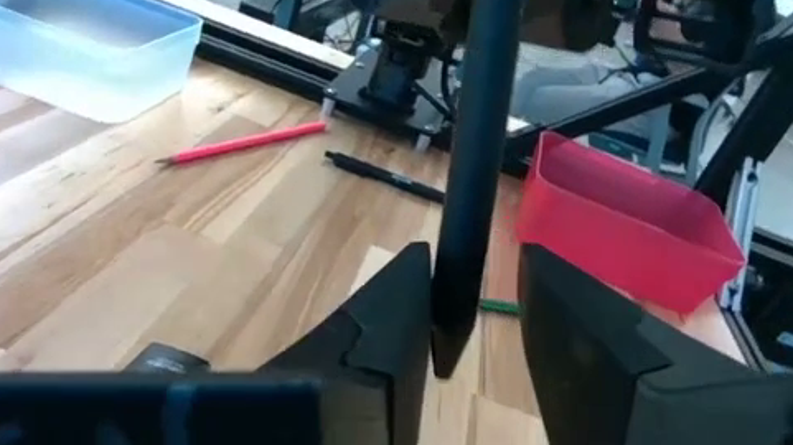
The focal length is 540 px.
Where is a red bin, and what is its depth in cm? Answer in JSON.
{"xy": [622, 221], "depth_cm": 43.4}
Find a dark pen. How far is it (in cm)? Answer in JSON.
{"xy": [343, 162], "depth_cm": 48.1}
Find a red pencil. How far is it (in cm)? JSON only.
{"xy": [271, 137], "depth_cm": 47.7}
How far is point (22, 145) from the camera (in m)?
0.37
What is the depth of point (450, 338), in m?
0.10
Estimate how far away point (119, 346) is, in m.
0.26
